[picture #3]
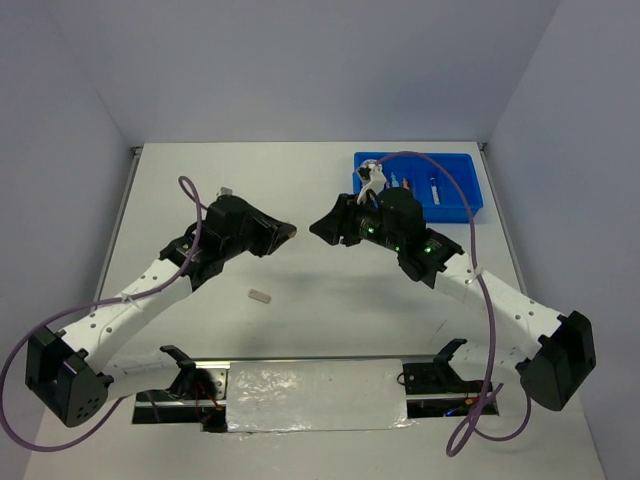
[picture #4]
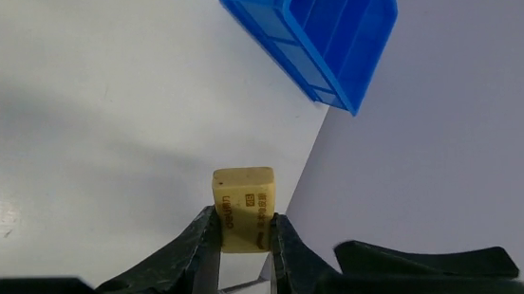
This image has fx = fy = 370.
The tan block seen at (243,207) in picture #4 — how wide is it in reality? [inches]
0.8 inches
